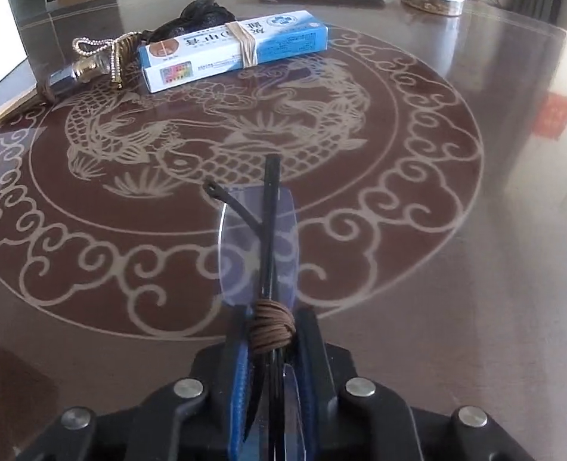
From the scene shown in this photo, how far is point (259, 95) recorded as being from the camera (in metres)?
0.229

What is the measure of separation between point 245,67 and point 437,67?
0.157 meters

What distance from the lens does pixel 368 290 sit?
5.51 inches

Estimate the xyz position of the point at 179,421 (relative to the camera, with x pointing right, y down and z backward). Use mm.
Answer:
(-20, 38, -63)

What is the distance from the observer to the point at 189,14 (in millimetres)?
281

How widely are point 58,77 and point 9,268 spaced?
0.166 m

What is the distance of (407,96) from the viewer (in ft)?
0.754

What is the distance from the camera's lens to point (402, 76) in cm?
24.8

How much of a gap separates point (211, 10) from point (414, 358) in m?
0.299

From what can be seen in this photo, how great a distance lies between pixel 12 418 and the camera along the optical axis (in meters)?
0.101

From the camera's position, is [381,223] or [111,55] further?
[111,55]

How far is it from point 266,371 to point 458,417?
5.6cm

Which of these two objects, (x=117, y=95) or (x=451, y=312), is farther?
(x=117, y=95)

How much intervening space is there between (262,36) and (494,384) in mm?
253

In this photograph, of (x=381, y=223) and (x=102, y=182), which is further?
(x=102, y=182)

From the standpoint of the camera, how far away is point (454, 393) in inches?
4.41

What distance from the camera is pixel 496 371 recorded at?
0.115m

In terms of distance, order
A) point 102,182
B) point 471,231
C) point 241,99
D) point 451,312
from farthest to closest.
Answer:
point 241,99 > point 102,182 > point 471,231 > point 451,312

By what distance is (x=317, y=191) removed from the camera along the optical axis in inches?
6.84

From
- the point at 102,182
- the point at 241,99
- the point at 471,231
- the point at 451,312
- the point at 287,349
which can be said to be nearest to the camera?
the point at 287,349

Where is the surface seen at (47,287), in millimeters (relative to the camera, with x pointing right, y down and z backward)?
(-107, 26, -140)

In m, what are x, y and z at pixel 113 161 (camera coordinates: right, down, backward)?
(-0.098, -0.040, -0.193)
